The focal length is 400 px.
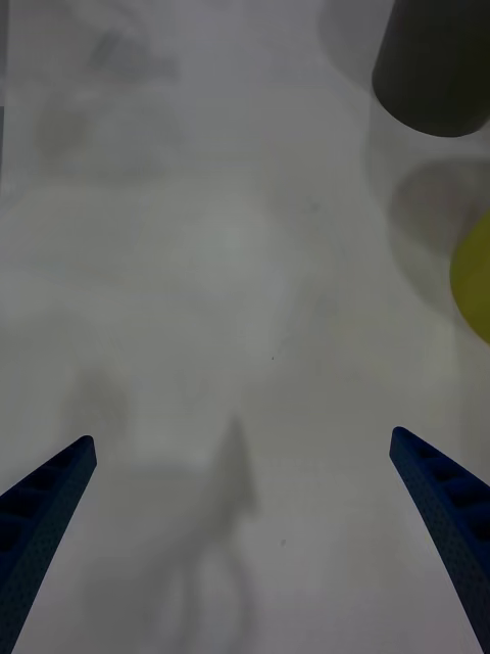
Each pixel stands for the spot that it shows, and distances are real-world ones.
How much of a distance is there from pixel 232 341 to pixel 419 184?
0.933 feet

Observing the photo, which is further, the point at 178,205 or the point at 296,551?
the point at 178,205

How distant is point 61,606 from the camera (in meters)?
0.266

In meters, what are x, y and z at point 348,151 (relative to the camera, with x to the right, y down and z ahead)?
(0.122, -0.201, 0.451)

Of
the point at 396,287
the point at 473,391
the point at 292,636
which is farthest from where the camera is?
the point at 396,287

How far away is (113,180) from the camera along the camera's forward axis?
398 millimetres

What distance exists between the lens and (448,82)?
1.347ft

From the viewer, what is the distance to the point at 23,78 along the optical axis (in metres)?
0.435

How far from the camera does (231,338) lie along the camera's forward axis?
0.351m

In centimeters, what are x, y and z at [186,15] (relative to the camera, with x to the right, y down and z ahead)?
(-6.9, -39.7, 50.1)

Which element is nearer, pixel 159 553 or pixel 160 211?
pixel 159 553

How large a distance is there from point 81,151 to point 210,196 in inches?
5.56

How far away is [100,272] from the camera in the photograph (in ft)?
1.180

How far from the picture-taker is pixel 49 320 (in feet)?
1.111

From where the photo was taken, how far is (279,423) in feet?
1.079

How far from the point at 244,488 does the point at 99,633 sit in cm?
13.3

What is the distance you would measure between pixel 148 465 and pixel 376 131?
0.439m

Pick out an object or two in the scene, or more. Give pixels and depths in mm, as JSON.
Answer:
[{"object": "green bin", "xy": [474, 276], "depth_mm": 361}, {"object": "gray bin", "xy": [434, 65], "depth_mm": 404}]
